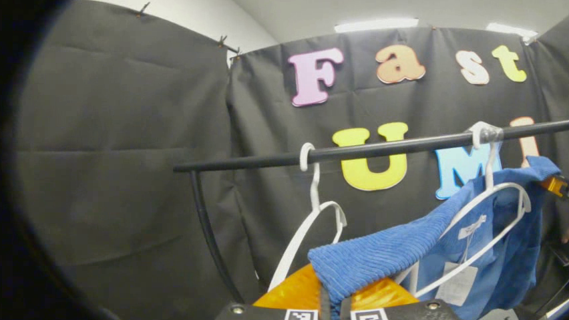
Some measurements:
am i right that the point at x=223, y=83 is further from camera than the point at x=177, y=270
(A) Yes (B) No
(A) Yes
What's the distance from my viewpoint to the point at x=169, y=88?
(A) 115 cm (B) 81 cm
(B) 81 cm
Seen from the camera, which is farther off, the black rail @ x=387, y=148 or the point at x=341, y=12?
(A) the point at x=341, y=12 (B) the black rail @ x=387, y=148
(A) the point at x=341, y=12
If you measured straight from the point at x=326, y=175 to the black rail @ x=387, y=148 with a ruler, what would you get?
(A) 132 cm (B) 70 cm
(B) 70 cm
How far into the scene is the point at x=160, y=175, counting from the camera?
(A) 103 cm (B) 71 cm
(B) 71 cm
